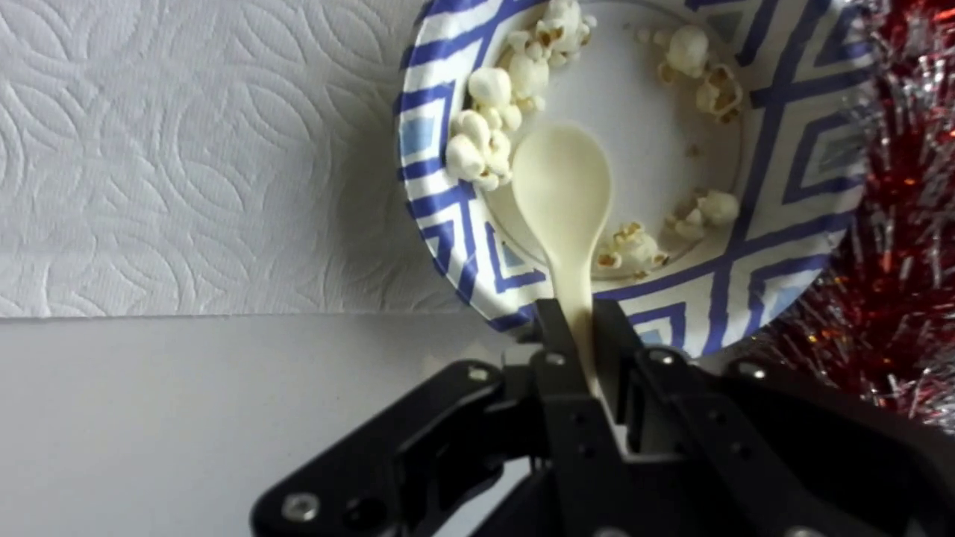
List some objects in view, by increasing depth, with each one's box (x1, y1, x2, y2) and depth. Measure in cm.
white popcorn piece: [445, 134, 486, 182]; 17.5 cm
white popcorn piece: [468, 67, 522, 131]; 18.0 cm
white popcorn piece: [535, 0, 597, 67]; 18.3 cm
blue patterned paper plate: [395, 0, 870, 356]; 18.6 cm
red silver tinsel garland: [753, 0, 955, 434]; 18.6 cm
white popcorn piece: [508, 49, 550, 111]; 19.0 cm
white popcorn piece: [666, 25, 710, 78]; 19.0 cm
white paper towel: [0, 0, 464, 317]; 19.4 cm
white popcorn piece: [696, 64, 743, 119]; 19.5 cm
white popcorn piece: [697, 189, 740, 227]; 19.6 cm
white popcorn piece: [613, 222, 668, 271]; 19.6 cm

